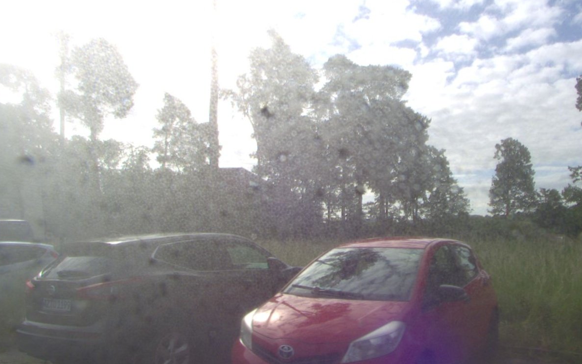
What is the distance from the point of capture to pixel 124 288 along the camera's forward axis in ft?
15.3

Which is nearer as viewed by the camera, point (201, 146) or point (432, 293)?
point (432, 293)

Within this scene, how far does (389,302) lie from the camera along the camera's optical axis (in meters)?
3.88

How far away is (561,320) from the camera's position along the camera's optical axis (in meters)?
6.02

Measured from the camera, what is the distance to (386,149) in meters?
54.2

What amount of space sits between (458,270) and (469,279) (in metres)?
0.32

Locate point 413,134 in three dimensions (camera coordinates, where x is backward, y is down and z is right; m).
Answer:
(-50.20, -4.76, 12.89)

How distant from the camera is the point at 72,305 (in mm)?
4760

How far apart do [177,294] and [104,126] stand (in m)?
64.3

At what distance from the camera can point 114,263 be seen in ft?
15.8

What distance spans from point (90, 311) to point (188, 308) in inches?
37.1

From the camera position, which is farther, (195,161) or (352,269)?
(195,161)

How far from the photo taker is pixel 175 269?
5.20m

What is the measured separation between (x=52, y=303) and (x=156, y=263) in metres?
1.13

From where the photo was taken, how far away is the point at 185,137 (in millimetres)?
71623

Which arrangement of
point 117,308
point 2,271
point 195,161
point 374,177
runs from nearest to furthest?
point 117,308 < point 2,271 < point 374,177 < point 195,161

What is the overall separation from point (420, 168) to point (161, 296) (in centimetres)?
4638

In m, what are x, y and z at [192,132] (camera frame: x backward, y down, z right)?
(-70.65, -6.70, -13.96)

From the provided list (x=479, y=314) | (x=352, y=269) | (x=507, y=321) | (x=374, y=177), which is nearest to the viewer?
(x=479, y=314)

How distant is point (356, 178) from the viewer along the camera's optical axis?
4986 cm

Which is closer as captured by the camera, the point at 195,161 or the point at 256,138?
the point at 256,138

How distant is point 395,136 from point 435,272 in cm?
4983

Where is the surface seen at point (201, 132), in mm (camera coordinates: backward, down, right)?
(-69348, -6527, -12407)
